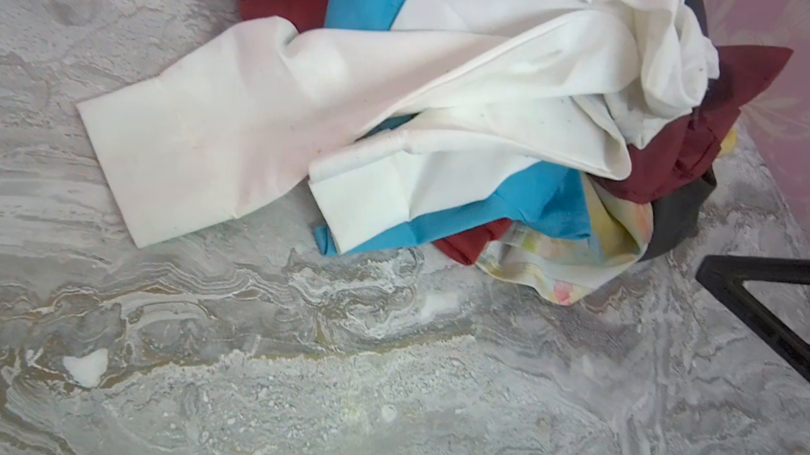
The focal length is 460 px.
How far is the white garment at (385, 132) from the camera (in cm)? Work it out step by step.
True span ≈ 33.0 cm
Edges: (91, 139), (613, 127)
Span in the image = √((613 - 91)² + (139 - 127)²) = 522 px
Depth = focal length × true span / span in the image = 460 × 33.0 / 522 = 29.1 cm
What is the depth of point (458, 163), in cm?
29.1
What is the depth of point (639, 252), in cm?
34.5
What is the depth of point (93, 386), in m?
0.244
